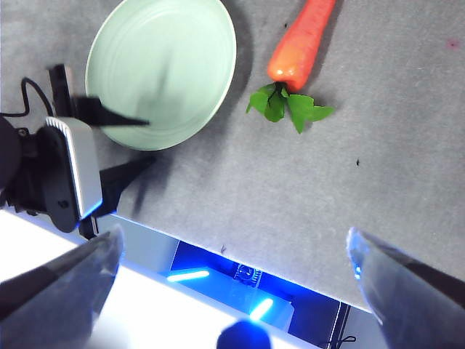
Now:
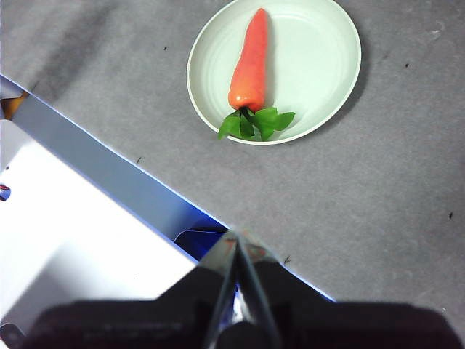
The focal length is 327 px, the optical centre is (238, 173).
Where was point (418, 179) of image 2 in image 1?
[319, 136]
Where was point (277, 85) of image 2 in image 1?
[175, 83]
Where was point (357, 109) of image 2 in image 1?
[251, 84]
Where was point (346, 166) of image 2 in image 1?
[254, 143]
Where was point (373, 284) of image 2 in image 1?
[302, 249]
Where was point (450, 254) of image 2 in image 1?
[364, 201]
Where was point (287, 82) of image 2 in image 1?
[183, 77]
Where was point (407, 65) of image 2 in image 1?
[286, 25]
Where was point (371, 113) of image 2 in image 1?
[264, 84]
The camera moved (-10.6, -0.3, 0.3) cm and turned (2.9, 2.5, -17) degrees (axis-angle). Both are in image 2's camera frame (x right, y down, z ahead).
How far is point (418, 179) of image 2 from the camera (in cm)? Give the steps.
Same point in image 1: (319, 136)
Lens distortion: small
Without the rotation = (319, 136) rotated by (-2.9, -2.5, 17) degrees = (309, 176)
Shift in x = 309 - 418 = -109 px
Pixels from centre = 309 - 238 = 71 px
Depth = (focal length * move right - pixels from centre * move ahead) / shift = (327 * (-10.6) - 71 * 0.3) / (-109) = (-3466.2 - 21.3) / (-109) = -3487.5 / (-109) = 32.0 cm
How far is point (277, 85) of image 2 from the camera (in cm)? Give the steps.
Same point in image 1: (175, 83)
Lens distortion: small
Without the rotation = (175, 83) rotated by (-2.9, -2.5, 17) degrees = (188, 83)
Shift in x = 188 - 277 = -89 px
Pixels from centre = 188 - 238 = -50 px
Depth = (focal length * move right - pixels from centre * move ahead) / shift = (327 * (-10.6) - (-50) * 0.3) / (-89) = (-3466.2 - (-15)) / (-89) = -3451.2 / (-89) = 38.8 cm
